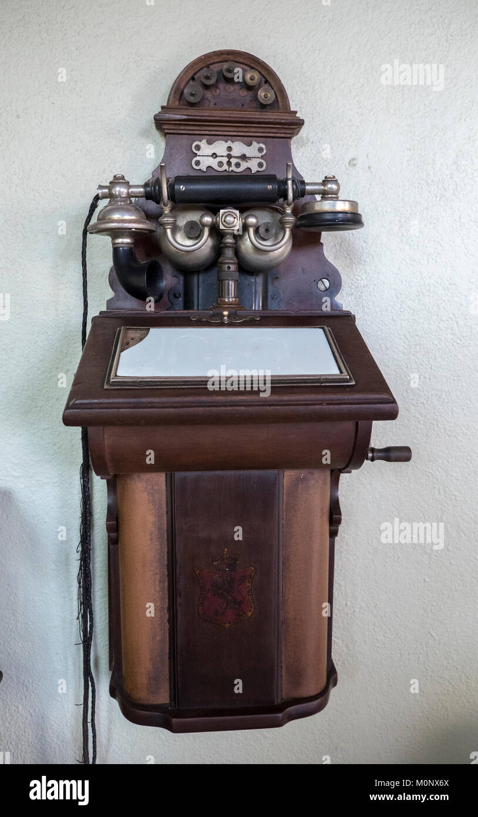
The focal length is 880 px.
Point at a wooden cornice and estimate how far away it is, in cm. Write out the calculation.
Pixel: (229, 121)
Edges: (154, 119), (303, 123)
Size in pixels = √((303 − 154)² + (123 − 119)²) = 149 px
Actual size ≈ 14.7 cm
Distance from the camera = focal length × actual size ÷ size in pixels = 880 × 14.7 ÷ 149 = 86.8 cm
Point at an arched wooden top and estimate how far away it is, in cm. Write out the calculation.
Pixel: (228, 100)
Edges: (169, 96), (289, 104)
Size in pixels = √((289 − 169)² + (104 − 96)²) = 120 px
Actual size ≈ 12.0 cm
Distance from the camera = focal length × actual size ÷ size in pixels = 880 × 12.0 ÷ 120 = 88.0 cm
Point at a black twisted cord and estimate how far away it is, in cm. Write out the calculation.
Pixel: (85, 546)
Edges: (85, 762), (93, 198)
Size in pixels = √((93 − 85)² + (762 − 198)²) = 564 px
Actual size ≈ 59.2 cm
Distance from the camera = focal length × actual size ÷ size in pixels = 880 × 59.2 ÷ 564 = 92.4 cm
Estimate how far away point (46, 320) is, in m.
0.92
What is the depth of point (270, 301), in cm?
90.9
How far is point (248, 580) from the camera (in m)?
0.84
